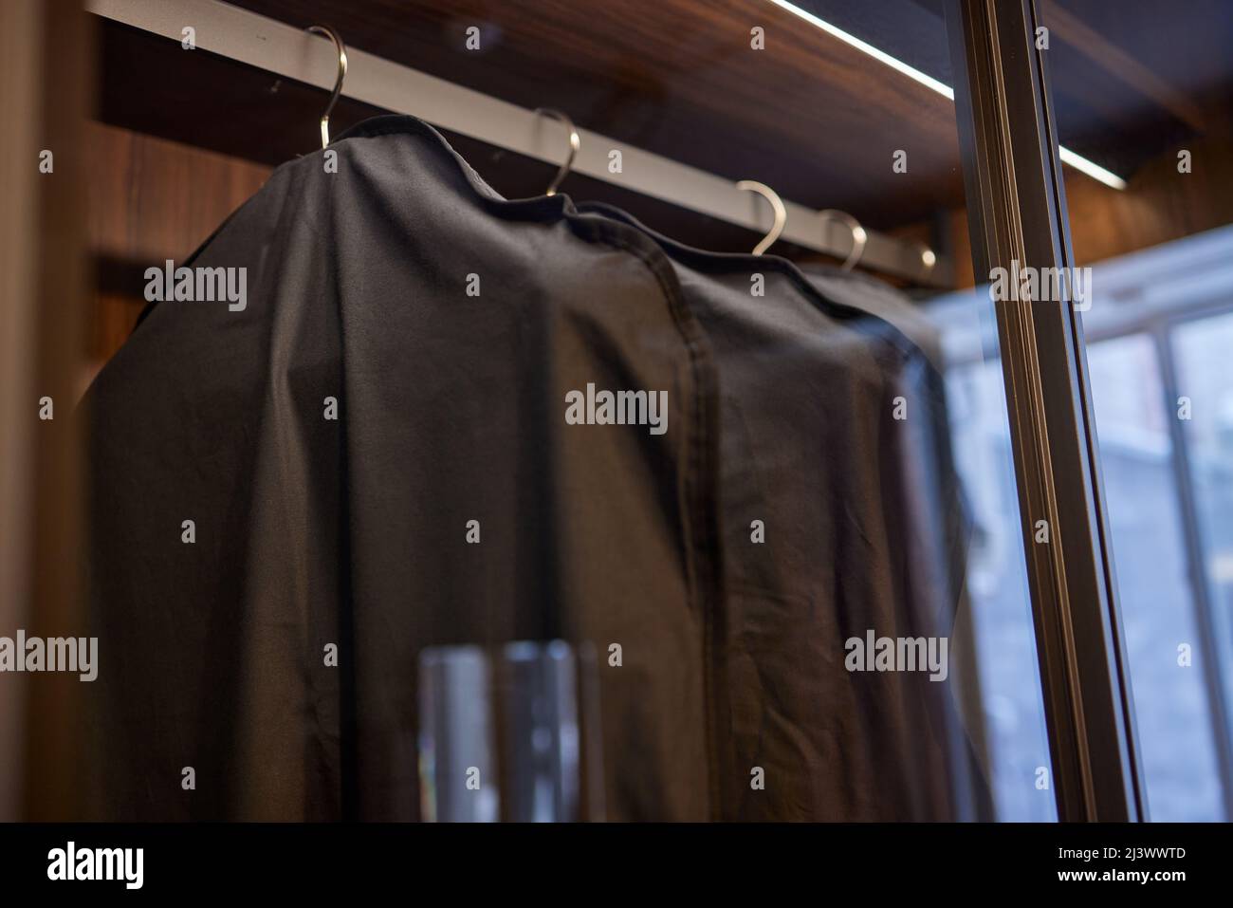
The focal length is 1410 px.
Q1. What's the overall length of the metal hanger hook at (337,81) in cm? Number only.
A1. 7.0

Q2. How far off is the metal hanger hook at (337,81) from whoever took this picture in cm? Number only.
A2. 83.8

